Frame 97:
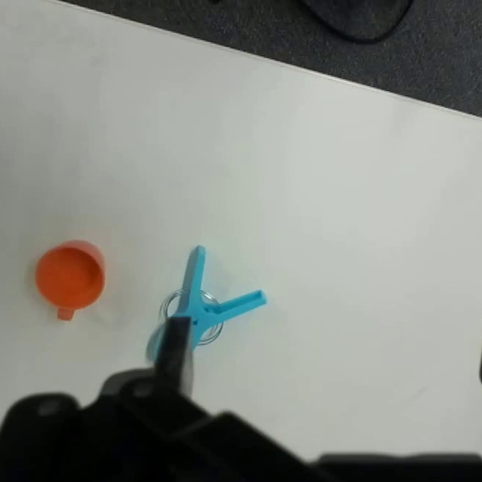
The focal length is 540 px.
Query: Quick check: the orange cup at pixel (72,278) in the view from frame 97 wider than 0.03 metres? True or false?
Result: True.
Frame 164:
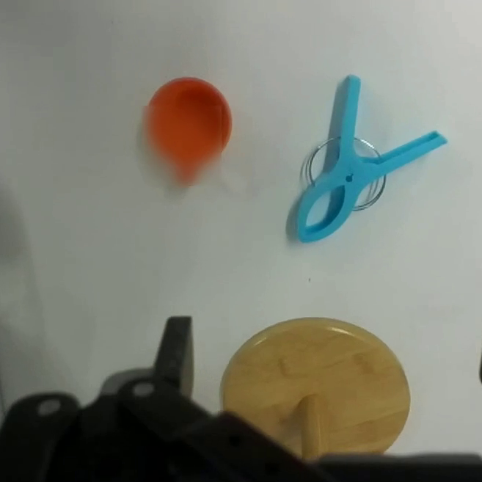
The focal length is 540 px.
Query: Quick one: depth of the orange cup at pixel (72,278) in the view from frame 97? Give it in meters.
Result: Approximately 0.460 metres.
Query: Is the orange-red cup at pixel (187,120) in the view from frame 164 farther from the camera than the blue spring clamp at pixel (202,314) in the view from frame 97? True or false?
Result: False.
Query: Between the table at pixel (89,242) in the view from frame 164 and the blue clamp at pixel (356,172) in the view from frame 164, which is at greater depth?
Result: The table.
